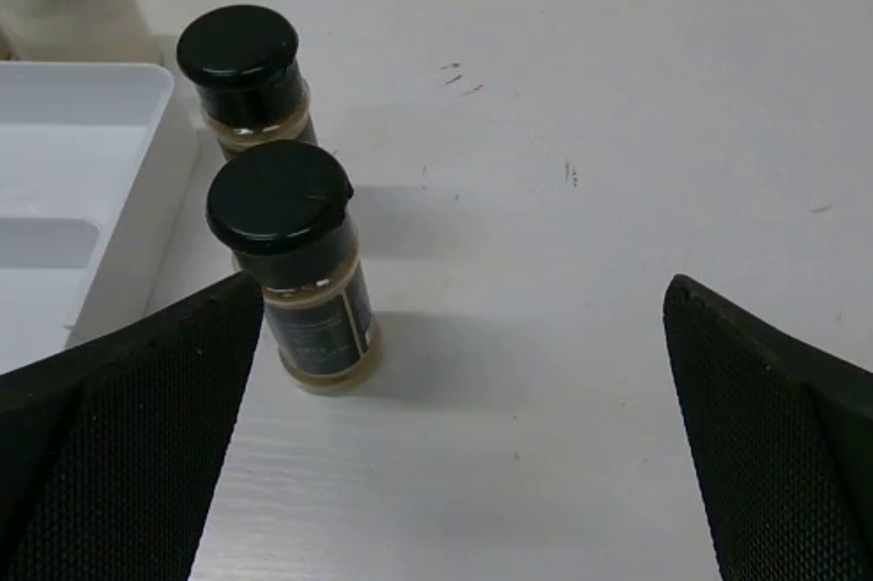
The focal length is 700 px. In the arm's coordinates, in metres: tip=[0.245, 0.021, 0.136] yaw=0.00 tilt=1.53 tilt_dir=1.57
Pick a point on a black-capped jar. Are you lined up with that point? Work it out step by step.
Black-capped jar: pixel (281, 195)
Spot straight below the gripper: (473, 468)
Gap right in the image: about -0.051 m
Gap up in the image: about 0.042 m
Image right, in the arm's axes = (cos(yaw), sin(yaw)) = (cos(0.00), sin(0.00)) = (1.000, 0.000)
Image up, in the arm's axes = (-sin(yaw), cos(yaw)) = (0.000, 1.000)
Move = gap right * image right + gap up * image up = -0.051 * (1.000, 0.000) + 0.042 * (0.000, 1.000) = (-0.051, 0.042) m
Goal = tip + move = (0.245, 0.021) + (-0.051, 0.042) = (0.194, 0.063) m
Distance to move = sqrt((-0.051)^2 + 0.042^2) = 0.066 m
Lined up (within 0.02 m)? 0.066 >= 0.02, so no
